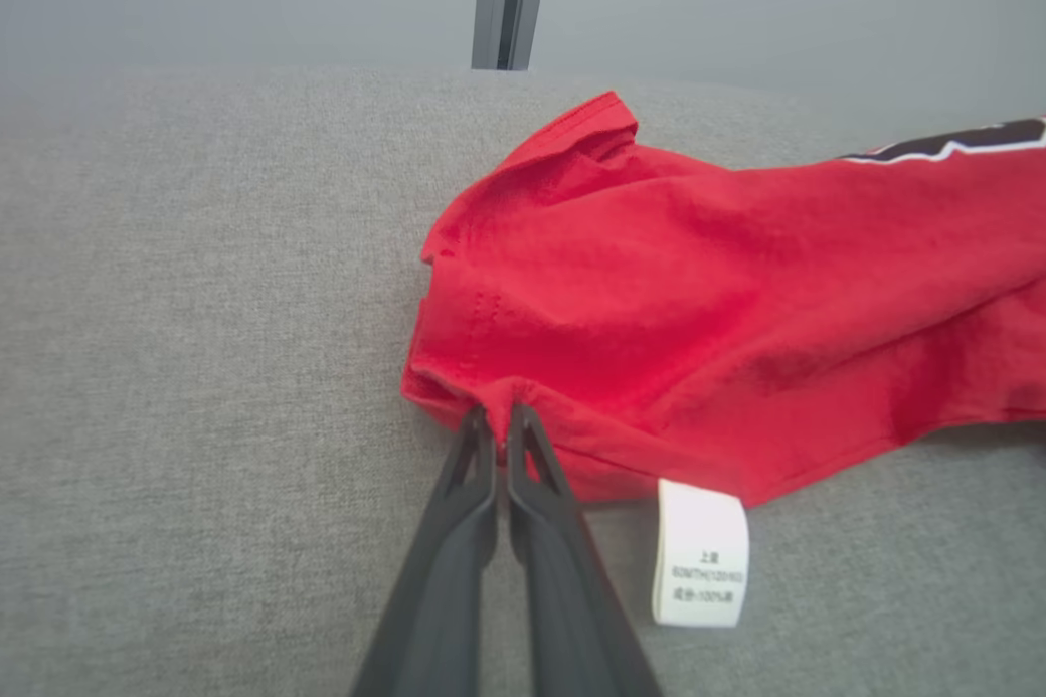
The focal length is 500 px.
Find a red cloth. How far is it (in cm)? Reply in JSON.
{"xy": [744, 323], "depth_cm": 15.4}
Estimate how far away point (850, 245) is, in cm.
16.0
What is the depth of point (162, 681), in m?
0.106
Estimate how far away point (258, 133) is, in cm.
22.7
